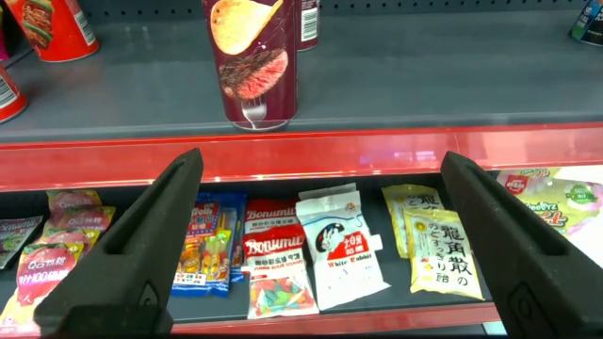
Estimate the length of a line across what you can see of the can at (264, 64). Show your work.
Actual size: about 6.0 cm
Endpoints: (216, 65), (296, 64)
Size in the image = sqrt((296 - 216)^2 + (65 - 64)^2) = 80 px
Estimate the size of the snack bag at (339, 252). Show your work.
Actual size: about 21.1 cm
Endpoints: (322, 197), (354, 299)
Size in the image = sqrt((354 - 322)^2 + (299 - 197)^2) = 107 px
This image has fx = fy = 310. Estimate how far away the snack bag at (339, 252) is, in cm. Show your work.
Distance = focal length * actual size / size in the image = 310 * 21.1 / 107 = 61.1 cm
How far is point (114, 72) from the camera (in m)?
0.350
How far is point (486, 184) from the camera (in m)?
0.110
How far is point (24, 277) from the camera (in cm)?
60.1
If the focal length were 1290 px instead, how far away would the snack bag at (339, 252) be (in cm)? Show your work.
Distance = focal length * actual size / size in the image = 1290 * 21.1 / 107 = 254.4 cm
